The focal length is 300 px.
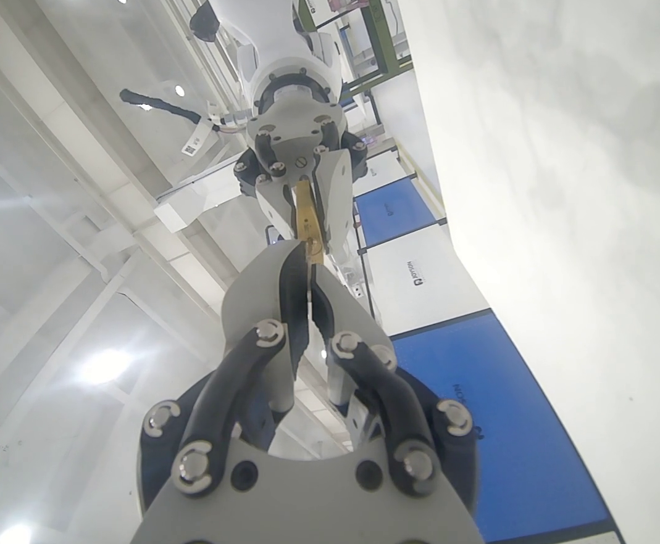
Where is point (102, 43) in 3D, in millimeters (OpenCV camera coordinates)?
(-2867, -2897, 3334)

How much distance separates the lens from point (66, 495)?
235.1cm

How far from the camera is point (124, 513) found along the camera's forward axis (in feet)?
8.784

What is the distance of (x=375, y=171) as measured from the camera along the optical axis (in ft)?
16.299

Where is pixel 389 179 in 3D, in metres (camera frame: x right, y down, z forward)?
(0.936, -1.454, 4.631)

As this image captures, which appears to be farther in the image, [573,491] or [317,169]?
[573,491]

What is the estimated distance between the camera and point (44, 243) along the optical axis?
268.9 cm

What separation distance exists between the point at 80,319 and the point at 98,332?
0.769ft

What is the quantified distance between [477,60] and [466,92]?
0.193 feet

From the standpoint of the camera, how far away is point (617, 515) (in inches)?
12.00

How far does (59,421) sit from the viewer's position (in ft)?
8.025

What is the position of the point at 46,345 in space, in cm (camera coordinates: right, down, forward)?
(-263.5, 68.5, 251.7)

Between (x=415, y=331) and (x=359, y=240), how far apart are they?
1698 millimetres

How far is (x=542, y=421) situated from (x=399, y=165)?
13.134ft

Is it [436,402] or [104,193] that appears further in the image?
[104,193]

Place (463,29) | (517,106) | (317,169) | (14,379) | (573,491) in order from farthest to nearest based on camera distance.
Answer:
(14,379) → (573,491) → (463,29) → (517,106) → (317,169)

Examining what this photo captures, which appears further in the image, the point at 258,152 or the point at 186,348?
the point at 186,348

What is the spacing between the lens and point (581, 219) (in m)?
0.235

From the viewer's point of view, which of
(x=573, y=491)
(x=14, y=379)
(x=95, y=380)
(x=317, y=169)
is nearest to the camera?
(x=317, y=169)

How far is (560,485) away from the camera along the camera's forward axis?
5.043 ft

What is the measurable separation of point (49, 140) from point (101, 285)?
170.4 cm

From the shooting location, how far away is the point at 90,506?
2.480 m

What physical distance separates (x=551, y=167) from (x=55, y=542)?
4052mm
